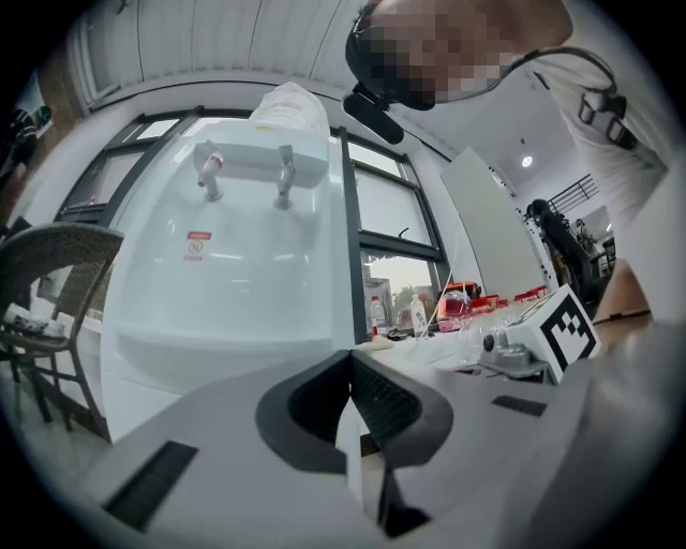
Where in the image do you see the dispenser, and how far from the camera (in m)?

(226, 291), 0.16 m

